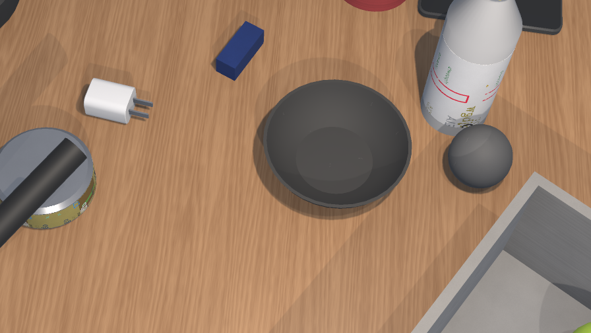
1. Distance from the charger @ (113, 101) to the bowl @ (337, 143)?
20.5 cm.
2. Is the camera more than 38 cm away from point (510, 209)?
Yes.
3. distance from the ball @ (480, 156) to the block @ (239, 50)?
24.6 cm.
4. Estimate the camera's range to the bowl @ (337, 143).
94.5 cm.
5. I want to know how far the ball @ (480, 156) is from the camera.
89.1 cm.
6. Report the depth value at point (526, 59).
101.0 cm.
7. how far point (500, 240) from point (526, 59)
26.1 cm.
